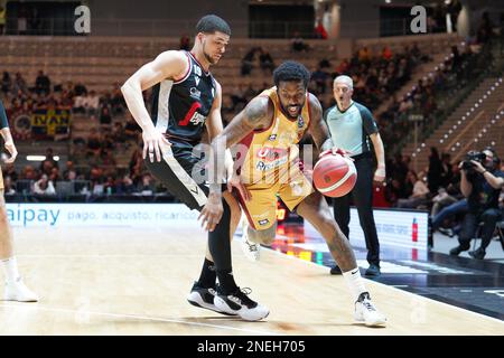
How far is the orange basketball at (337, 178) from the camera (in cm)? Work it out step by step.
Edge pixels: (312, 175), (357, 175)
Real size ≈ 28.5 cm
Size in the image = 357 - 312 = 45 px
Focal length ≈ 830 px
Distance = focal length · real size / size in the image = 830 · 28.5 / 45 = 525.7 cm
